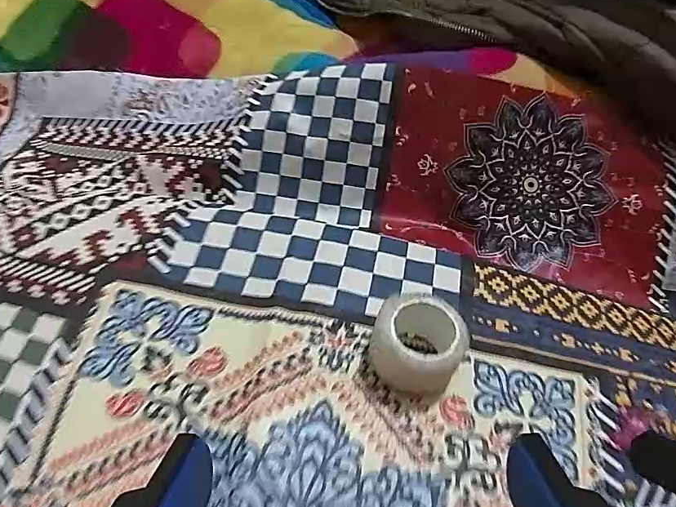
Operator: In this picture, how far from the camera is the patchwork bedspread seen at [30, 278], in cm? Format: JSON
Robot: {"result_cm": 21.8}
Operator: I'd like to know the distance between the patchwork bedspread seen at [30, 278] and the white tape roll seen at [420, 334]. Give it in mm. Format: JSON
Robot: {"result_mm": 197}
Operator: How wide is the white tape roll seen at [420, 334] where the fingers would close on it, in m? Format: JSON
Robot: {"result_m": 0.037}
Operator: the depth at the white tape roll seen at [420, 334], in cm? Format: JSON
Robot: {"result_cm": 20.5}
